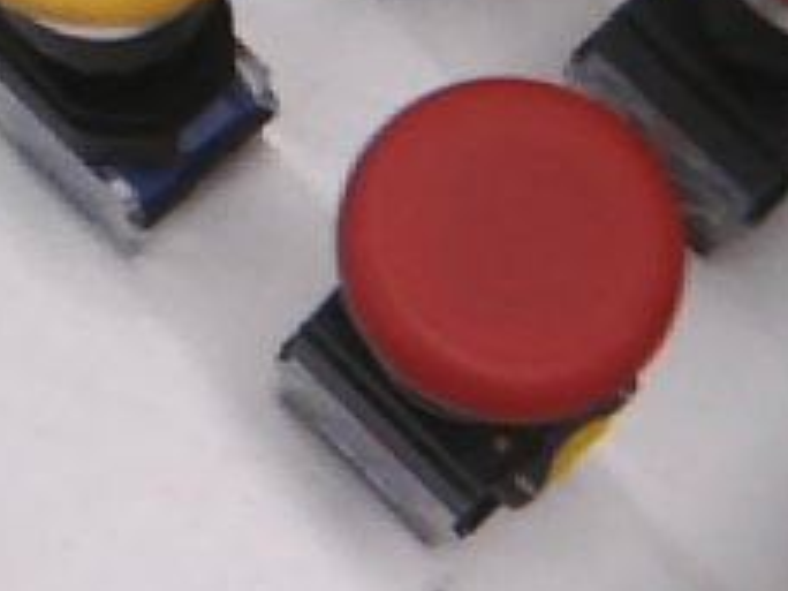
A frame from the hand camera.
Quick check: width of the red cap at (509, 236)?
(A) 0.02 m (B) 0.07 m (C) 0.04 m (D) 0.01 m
(C) 0.04 m
